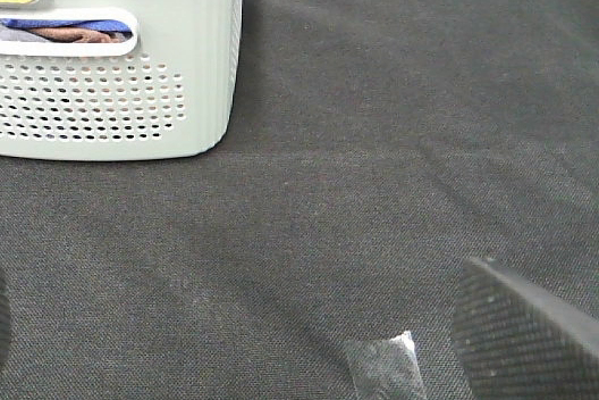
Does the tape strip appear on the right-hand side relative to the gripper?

yes

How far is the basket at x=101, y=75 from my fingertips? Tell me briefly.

Approximately 29.2 cm.

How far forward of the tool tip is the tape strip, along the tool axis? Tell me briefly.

Around 17.6 cm to go.

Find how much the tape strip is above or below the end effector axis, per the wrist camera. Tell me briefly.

Estimate: 18.8 cm down.

